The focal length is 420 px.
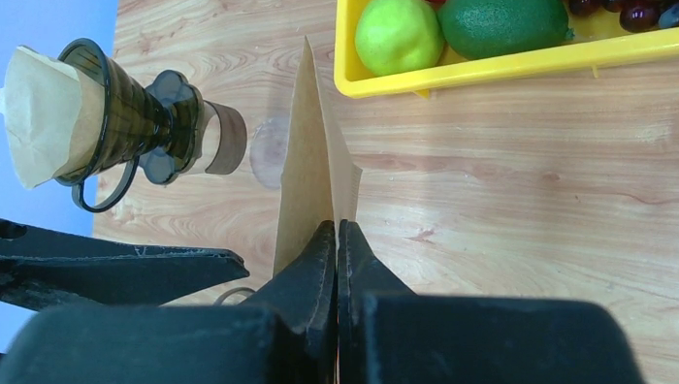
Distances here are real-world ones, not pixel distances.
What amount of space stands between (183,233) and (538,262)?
43.2cm

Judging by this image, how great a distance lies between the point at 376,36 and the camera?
1.028 ft

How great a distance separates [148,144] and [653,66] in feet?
1.20

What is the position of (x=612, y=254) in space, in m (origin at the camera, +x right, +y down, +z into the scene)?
(0.184, 0.042, 0.281)

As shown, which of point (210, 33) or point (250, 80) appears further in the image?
point (210, 33)

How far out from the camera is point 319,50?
17.20 inches

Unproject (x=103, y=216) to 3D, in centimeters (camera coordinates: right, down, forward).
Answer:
(-38.8, 4.0, 68.0)

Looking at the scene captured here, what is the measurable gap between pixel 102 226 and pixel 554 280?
0.67 meters

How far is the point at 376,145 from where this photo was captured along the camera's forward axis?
39.1cm

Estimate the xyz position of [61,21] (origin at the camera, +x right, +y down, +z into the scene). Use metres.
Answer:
(-0.459, -0.281, 0.671)

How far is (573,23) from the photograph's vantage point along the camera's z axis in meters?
0.29

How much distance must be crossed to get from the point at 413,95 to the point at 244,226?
247 millimetres

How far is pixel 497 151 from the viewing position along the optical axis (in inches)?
12.89

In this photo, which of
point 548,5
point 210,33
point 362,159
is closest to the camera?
point 548,5

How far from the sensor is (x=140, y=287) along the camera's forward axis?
6.53 inches

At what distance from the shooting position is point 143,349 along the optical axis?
0.03 m

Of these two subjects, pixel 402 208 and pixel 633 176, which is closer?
pixel 633 176

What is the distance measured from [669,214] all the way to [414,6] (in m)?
0.22

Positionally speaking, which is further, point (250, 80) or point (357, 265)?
point (250, 80)

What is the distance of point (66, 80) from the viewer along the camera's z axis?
0.831 ft

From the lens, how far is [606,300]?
282 millimetres

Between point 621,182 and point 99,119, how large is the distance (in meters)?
0.35

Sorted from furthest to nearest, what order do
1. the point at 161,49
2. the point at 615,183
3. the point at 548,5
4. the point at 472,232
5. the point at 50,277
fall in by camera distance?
the point at 161,49 > the point at 472,232 > the point at 615,183 > the point at 548,5 > the point at 50,277
